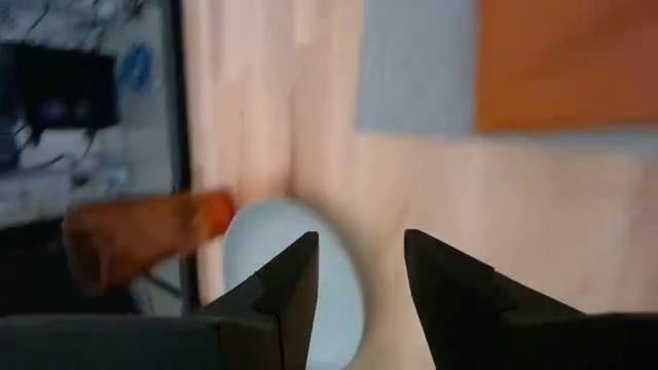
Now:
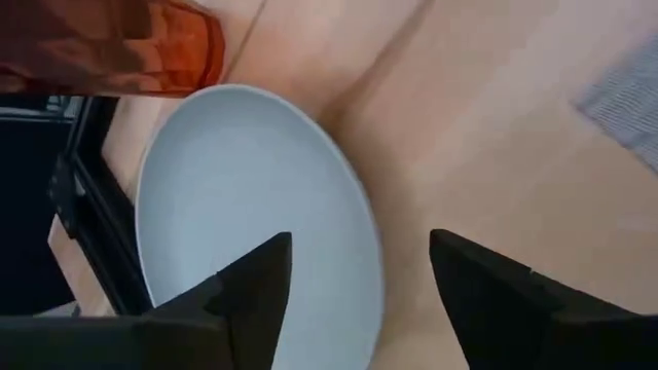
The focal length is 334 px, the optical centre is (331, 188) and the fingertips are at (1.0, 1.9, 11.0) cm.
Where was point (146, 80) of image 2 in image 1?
[205, 233]
